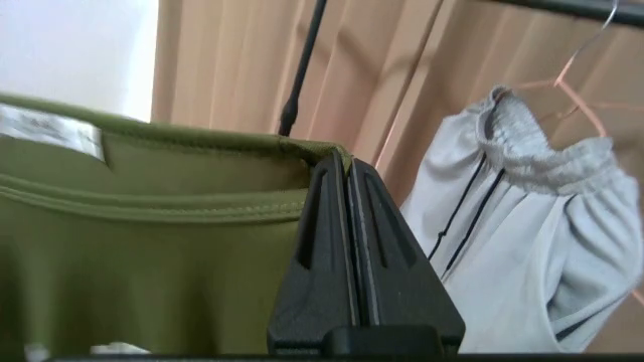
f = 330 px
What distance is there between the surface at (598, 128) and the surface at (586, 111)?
Straight line: 0.031 meters.

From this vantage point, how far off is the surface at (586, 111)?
The surface at (586, 111) sits about 0.489 meters away.

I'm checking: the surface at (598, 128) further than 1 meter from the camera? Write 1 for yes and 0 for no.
0

